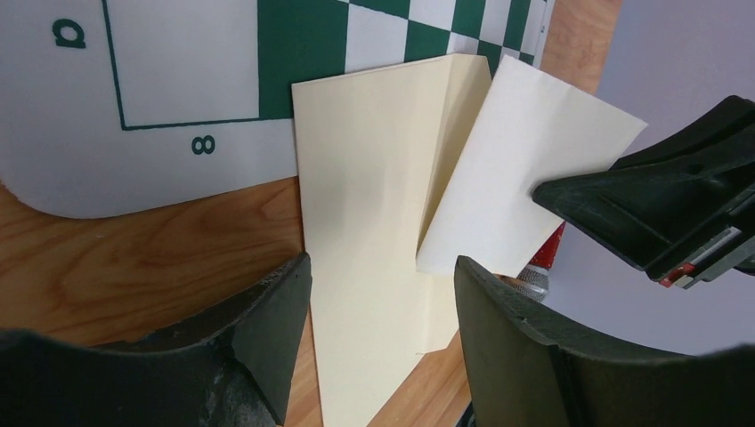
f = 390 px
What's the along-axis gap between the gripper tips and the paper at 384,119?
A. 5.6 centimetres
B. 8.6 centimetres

A.

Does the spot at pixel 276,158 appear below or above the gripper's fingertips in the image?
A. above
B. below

A.

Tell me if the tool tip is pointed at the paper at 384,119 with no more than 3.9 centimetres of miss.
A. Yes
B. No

A.

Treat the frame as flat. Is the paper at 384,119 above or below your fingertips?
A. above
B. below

A.

